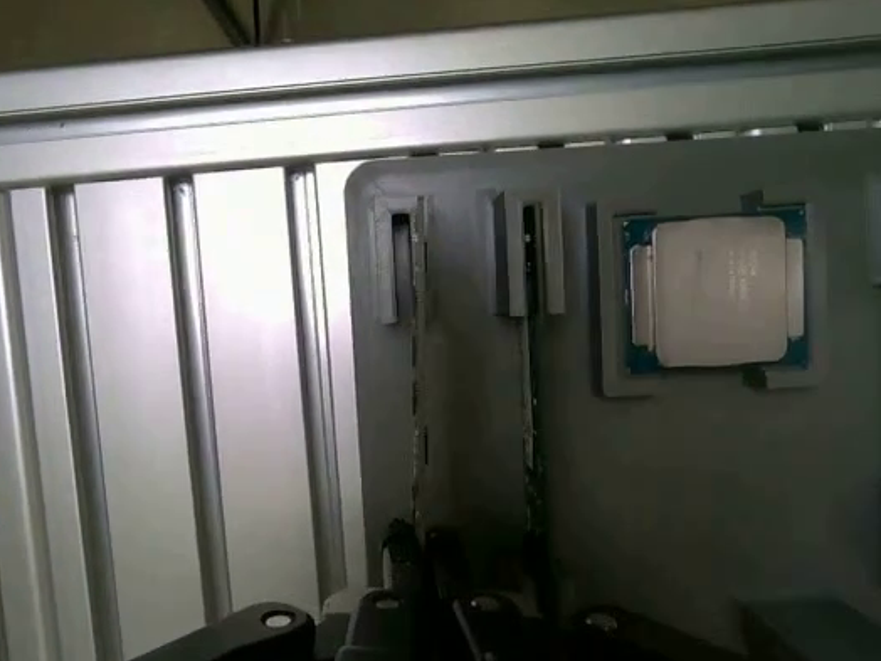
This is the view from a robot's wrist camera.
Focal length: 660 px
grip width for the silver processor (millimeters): 49
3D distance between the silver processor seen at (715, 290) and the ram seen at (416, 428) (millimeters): 92
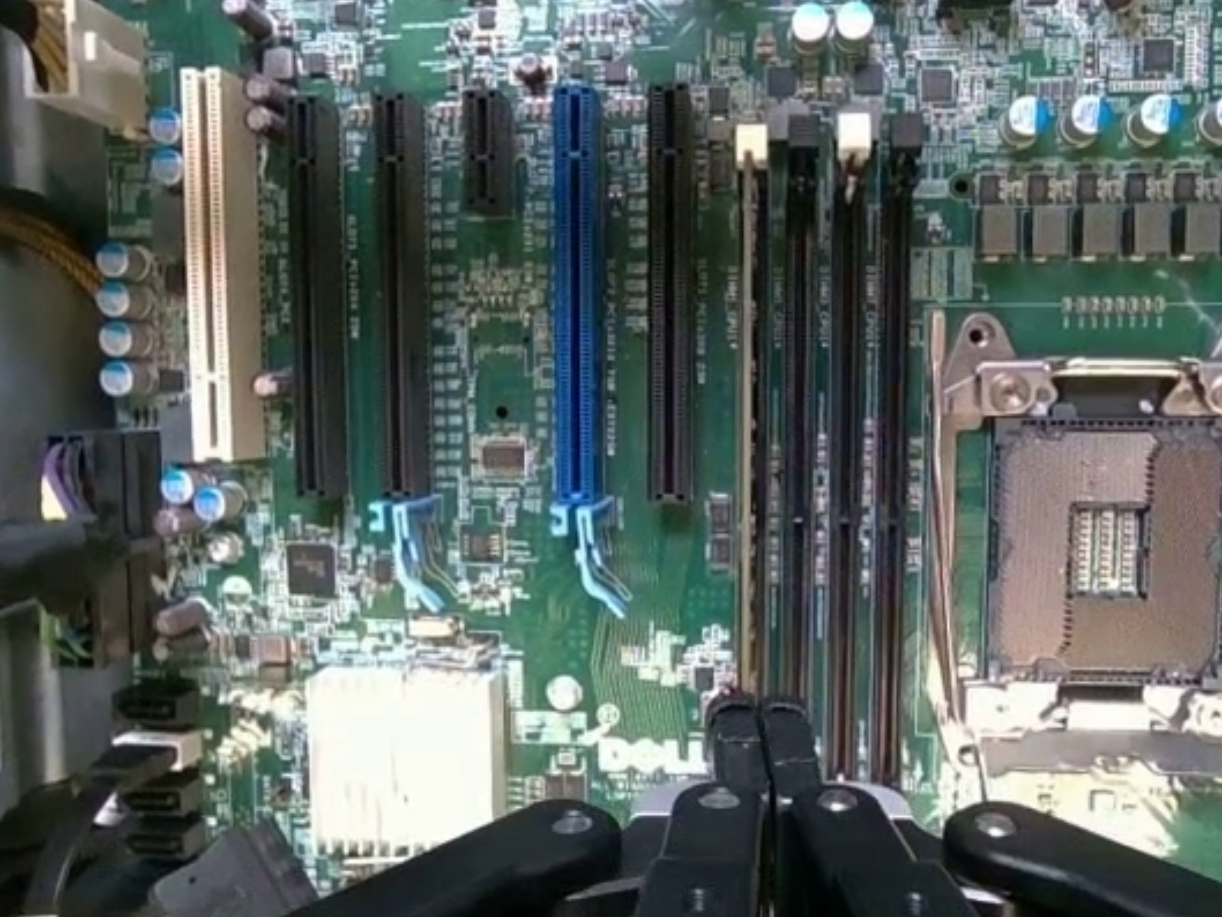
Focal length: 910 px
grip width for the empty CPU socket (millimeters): 48
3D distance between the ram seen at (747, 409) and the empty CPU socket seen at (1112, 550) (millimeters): 88
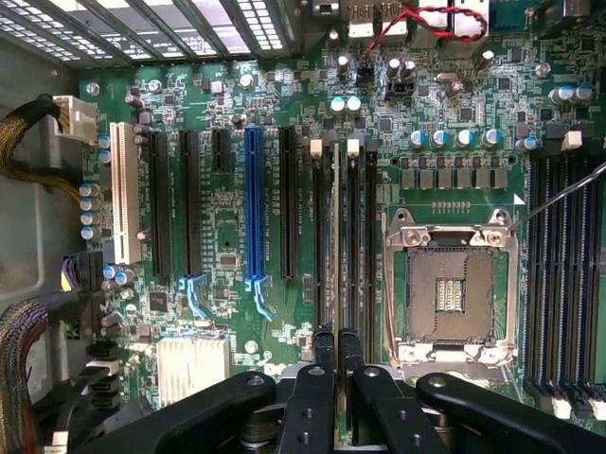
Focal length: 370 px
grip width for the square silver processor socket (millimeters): 76
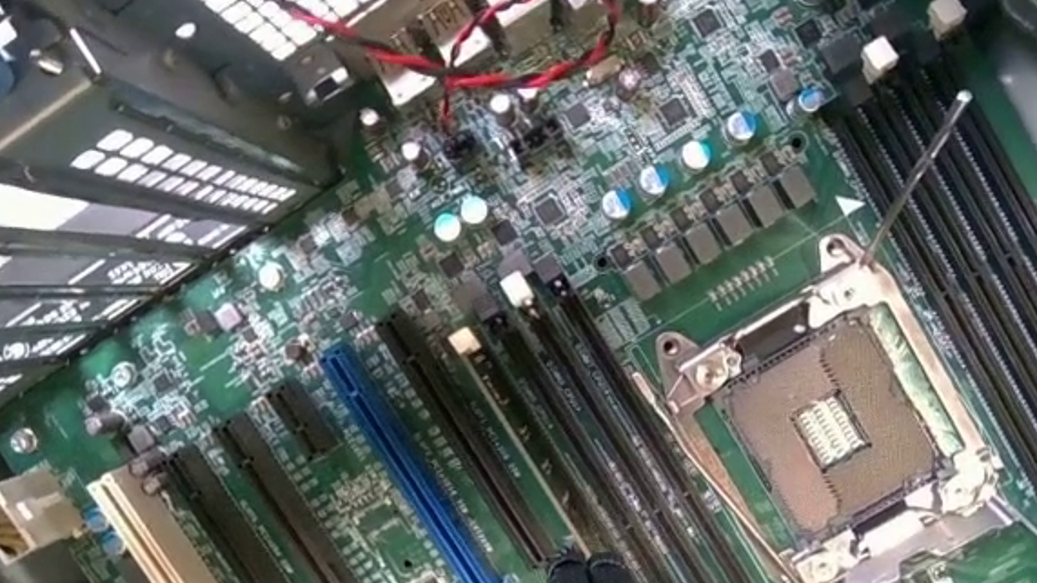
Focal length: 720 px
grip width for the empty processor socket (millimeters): 48
